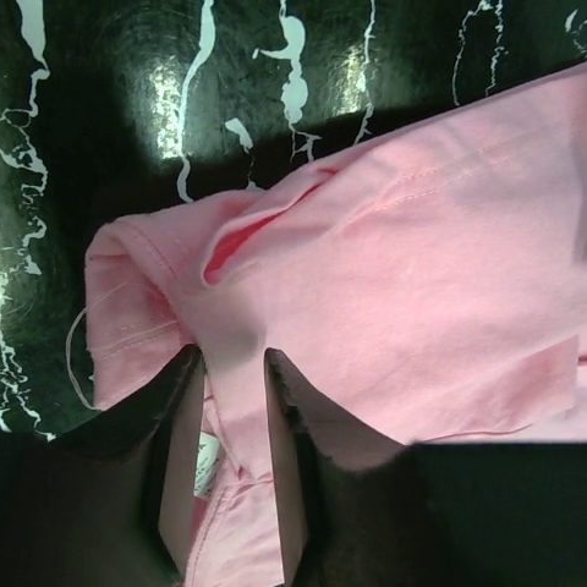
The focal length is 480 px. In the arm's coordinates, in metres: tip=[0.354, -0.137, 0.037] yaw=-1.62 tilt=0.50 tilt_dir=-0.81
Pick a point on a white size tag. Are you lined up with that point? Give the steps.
White size tag: pixel (209, 449)
Going straight down, the gripper lands at: (232, 357)
Gap right in the image ≈ -0.002 m
Gap up in the image ≈ -0.061 m
Image right, in the arm's axes = (cos(yaw), sin(yaw)) = (cos(-1.62), sin(-1.62)) = (-0.049, -0.999)
Image up, in the arm's axes = (-sin(yaw), cos(yaw)) = (0.999, -0.049)
Move = gap right * image right + gap up * image up = -0.002 * (-0.049, -0.999) + (-0.061) * (0.999, -0.049) = (-0.061, 0.005) m
Target = tip + move = (0.354, -0.137) + (-0.061, 0.005) = (0.293, -0.132) m
Distance to move = sqrt((-0.061)^2 + 0.005^2) = 0.061 m
Lined up (within 0.02 m)? 0.061 >= 0.02, so no
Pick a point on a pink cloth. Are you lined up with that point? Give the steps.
Pink cloth: pixel (418, 268)
Going straight down, the gripper lands at: (232, 357)
Gap right in the image ≈ 0.068 m
Gap up in the image ≈ 0.019 m
Image right, in the arm's axes = (cos(yaw), sin(yaw)) = (cos(-1.62), sin(-1.62)) = (-0.049, -0.999)
Image up, in the arm's axes = (-sin(yaw), cos(yaw)) = (0.999, -0.049)
Move = gap right * image right + gap up * image up = 0.068 * (-0.049, -0.999) + 0.019 * (0.999, -0.049) = (0.016, -0.069) m
Target = tip + move = (0.354, -0.137) + (0.016, -0.069) = (0.370, -0.206) m
Distance to move = sqrt(0.016^2 + (-0.069)^2) = 0.071 m
Lined up (within 0.02 m)? 0.071 >= 0.02, so no
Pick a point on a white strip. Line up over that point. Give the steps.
White strip: pixel (207, 39)
Going straight down, the gripper lands at: (232, 357)
Gap right in the image ≈ 0.001 m
Gap up in the image ≈ 0.088 m
Image right, in the arm's axes = (cos(yaw), sin(yaw)) = (cos(-1.62), sin(-1.62)) = (-0.049, -0.999)
Image up, in the arm's axes = (-sin(yaw), cos(yaw)) = (0.999, -0.049)
Move = gap right * image right + gap up * image up = 0.001 * (-0.049, -0.999) + 0.088 * (0.999, -0.049) = (0.088, -0.005) m
Target = tip + move = (0.354, -0.137) + (0.088, -0.005) = (0.442, -0.142) m
Distance to move = sqrt(0.088^2 + (-0.005)^2) = 0.088 m
Lined up already (within 0.02 m)? 0.088 >= 0.02, so no
